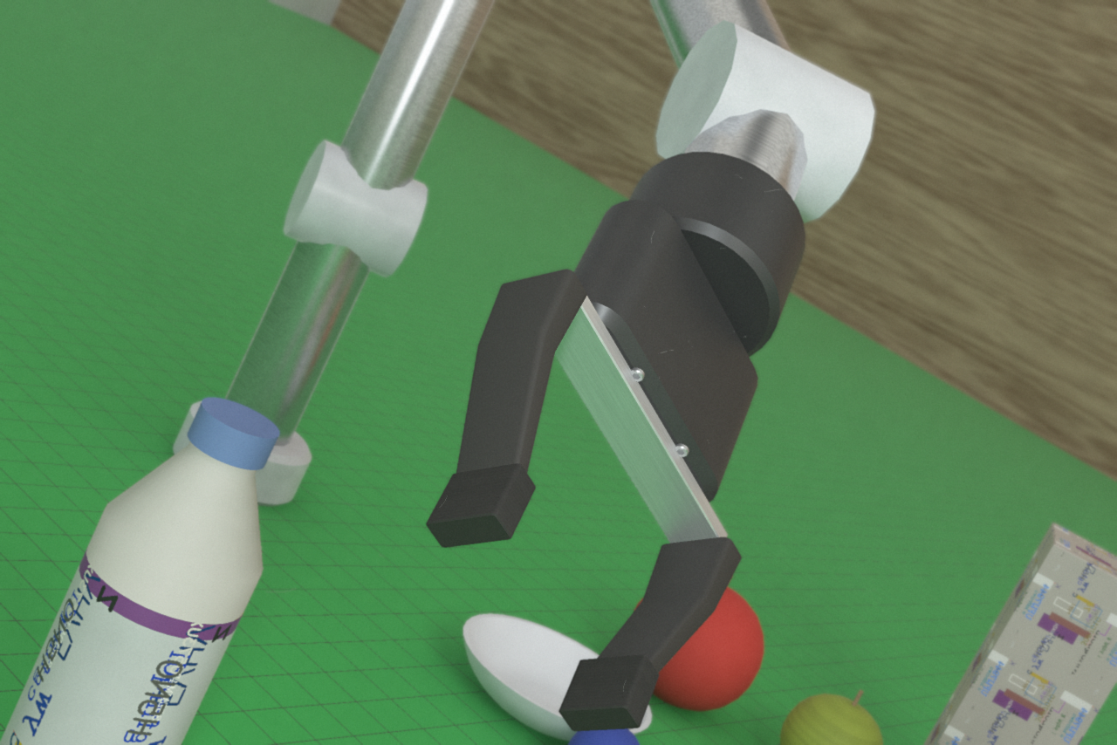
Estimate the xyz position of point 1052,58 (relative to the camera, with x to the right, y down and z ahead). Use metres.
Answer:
(1.013, -0.645, 3.391)

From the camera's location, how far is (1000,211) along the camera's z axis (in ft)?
11.224

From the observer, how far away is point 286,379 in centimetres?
98.8

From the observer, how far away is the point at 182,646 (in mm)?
584

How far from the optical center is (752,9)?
0.696 m

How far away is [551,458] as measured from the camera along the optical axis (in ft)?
4.650

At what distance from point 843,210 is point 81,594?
317.5cm

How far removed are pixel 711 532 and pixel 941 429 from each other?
2250mm

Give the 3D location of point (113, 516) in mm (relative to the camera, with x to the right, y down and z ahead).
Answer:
(-157, 51, 585)

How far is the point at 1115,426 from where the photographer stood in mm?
3238

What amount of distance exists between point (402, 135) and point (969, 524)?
1.286 metres

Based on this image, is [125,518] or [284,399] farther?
[284,399]

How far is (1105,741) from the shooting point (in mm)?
1400

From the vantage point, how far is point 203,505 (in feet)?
1.902

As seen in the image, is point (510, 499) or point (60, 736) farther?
point (60, 736)

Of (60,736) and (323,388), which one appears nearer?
(60,736)

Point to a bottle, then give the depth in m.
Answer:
(154, 595), 0.575 m

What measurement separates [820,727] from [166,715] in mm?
482
